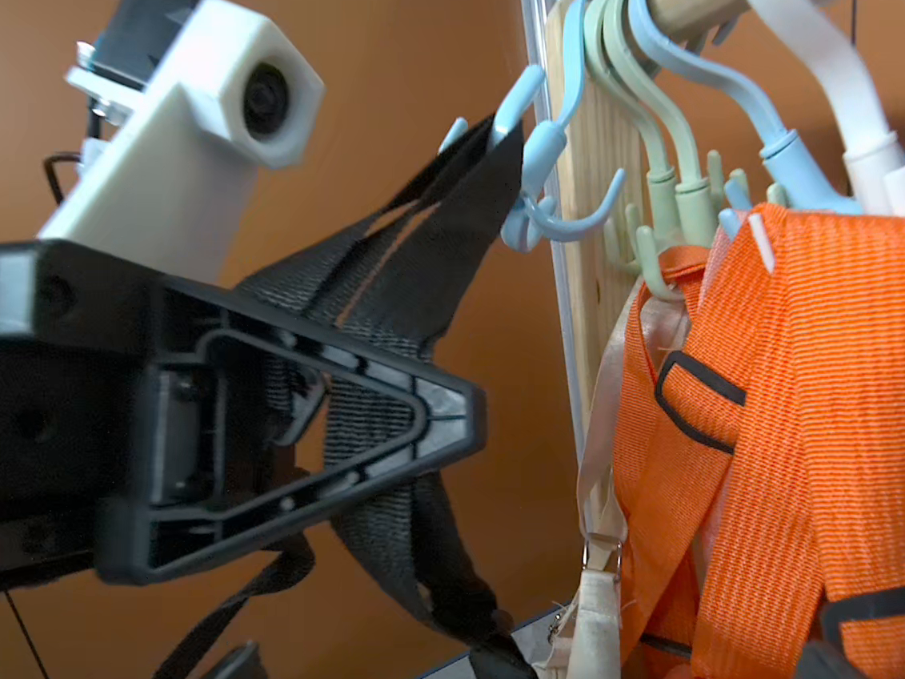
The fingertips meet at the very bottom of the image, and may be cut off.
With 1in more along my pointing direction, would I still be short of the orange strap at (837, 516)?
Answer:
Yep.
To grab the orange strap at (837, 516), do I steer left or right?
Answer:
Right.
